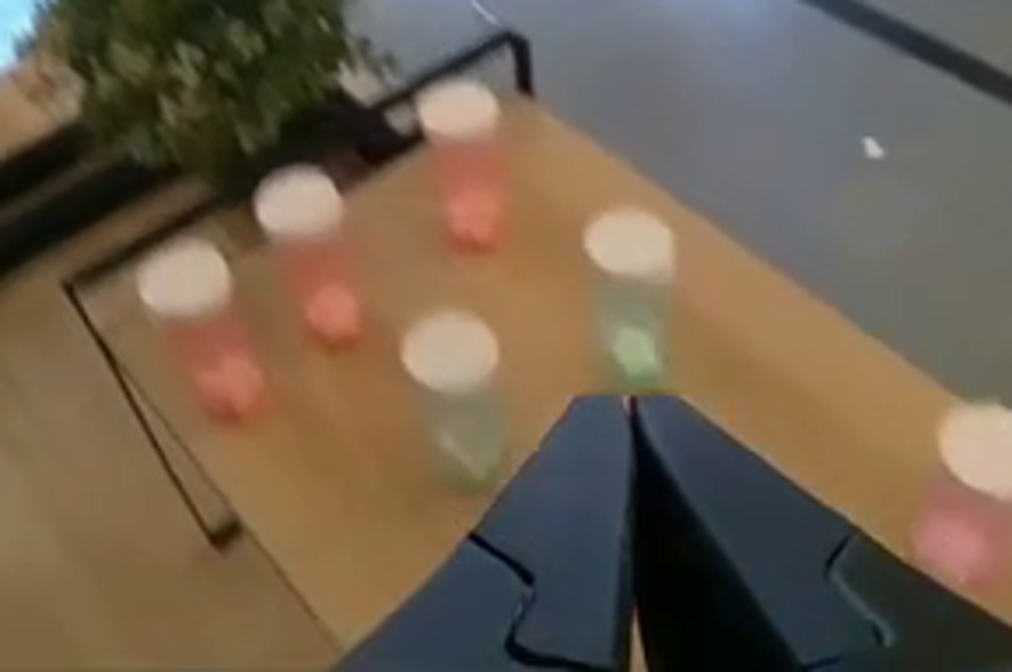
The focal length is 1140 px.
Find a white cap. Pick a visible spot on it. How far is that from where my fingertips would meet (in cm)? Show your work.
Where the fingertips would meet: pixel (644, 433), depth ≈ 10.9 cm
White cap: pixel (989, 439), depth ≈ 28.2 cm
Forward = object depth - fingertip depth = 28.2 - 10.9 = 17.3 cm
Right of the fingertips ≈ 10.3 cm
Down from the fingertips ≈ 3.1 cm
Total distance = √(forward² + right² + down²) = √(17.3² + 10.3² + 3.1²) = 20.4 cm
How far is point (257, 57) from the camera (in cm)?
53.5
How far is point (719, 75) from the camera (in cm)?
201.6
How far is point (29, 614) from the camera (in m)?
0.494
